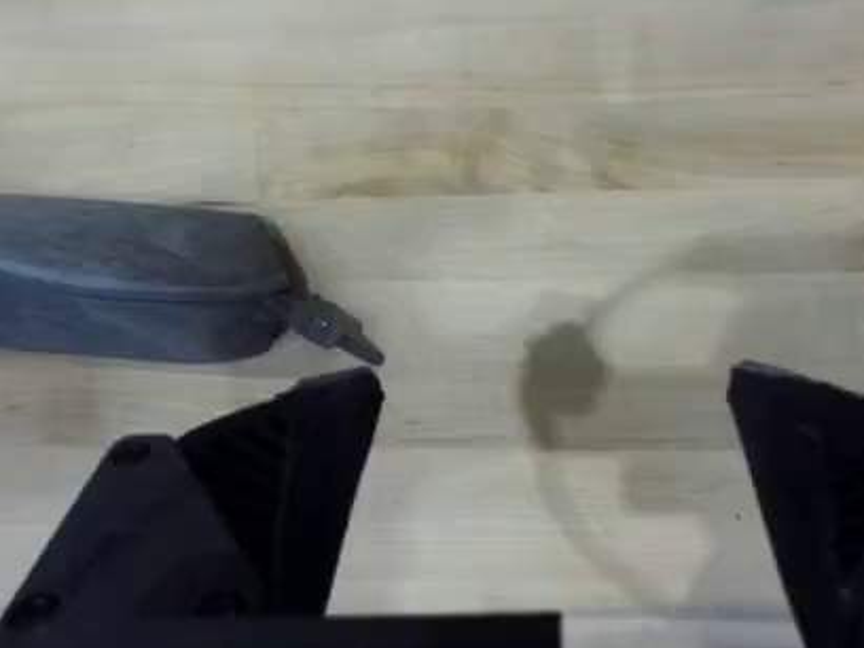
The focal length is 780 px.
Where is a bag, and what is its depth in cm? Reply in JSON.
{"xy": [77, 280], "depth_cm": 34.5}
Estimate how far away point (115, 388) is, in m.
0.440
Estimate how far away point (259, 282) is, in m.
0.390
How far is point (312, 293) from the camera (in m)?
0.429
